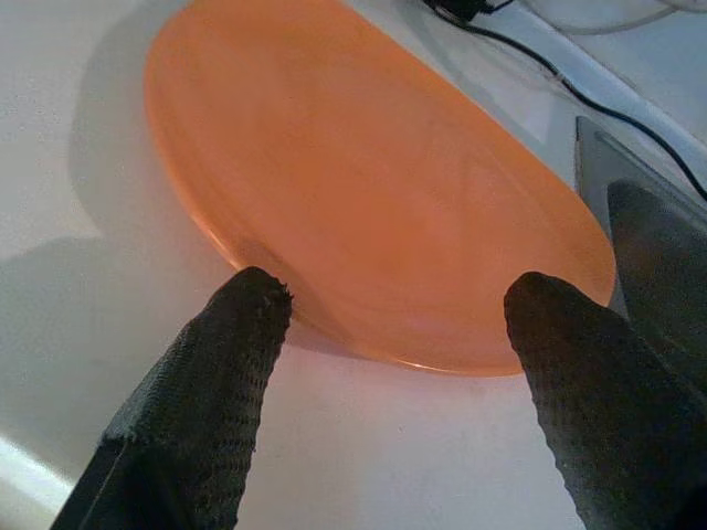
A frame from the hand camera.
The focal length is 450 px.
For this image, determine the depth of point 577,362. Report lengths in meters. 0.074 metres
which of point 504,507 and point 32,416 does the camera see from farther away point 504,507
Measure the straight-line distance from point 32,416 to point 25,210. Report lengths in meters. 0.057 metres
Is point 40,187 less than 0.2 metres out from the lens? yes
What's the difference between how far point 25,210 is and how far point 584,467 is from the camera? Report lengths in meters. 0.049 metres
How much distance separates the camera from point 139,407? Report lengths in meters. 0.060 metres
